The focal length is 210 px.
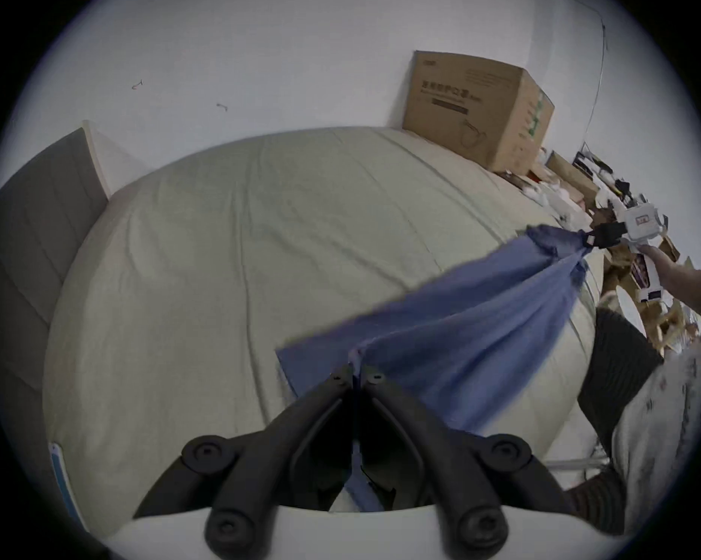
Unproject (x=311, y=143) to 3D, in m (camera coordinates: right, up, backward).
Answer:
(-0.130, 0.451, -0.609)

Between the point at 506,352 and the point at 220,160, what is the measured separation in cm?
79.8

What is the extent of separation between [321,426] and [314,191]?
39.1cm

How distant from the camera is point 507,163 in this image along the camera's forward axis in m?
0.70

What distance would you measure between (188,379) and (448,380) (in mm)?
246

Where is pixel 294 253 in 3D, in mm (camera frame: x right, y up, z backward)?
(-73, 34, -271)

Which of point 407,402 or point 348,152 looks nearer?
point 407,402

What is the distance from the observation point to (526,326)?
206 millimetres

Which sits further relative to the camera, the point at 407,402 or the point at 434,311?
the point at 434,311

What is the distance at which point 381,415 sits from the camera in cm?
7.1

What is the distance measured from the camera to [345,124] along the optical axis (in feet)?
2.85

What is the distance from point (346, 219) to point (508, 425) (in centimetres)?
34.7

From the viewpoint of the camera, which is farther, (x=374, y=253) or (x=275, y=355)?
(x=374, y=253)

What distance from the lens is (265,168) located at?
455 millimetres

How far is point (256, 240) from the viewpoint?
284 mm

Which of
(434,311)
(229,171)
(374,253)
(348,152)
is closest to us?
(434,311)

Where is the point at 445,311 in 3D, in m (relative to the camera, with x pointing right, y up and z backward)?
(0.105, -0.036, -0.220)

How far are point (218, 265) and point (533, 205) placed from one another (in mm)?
891

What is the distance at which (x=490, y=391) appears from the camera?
0.522ft

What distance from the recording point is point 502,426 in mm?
141

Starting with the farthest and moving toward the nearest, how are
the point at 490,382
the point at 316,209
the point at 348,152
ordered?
the point at 348,152 → the point at 316,209 → the point at 490,382

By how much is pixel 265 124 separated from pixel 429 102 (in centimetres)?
79.1

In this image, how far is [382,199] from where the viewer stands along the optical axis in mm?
380
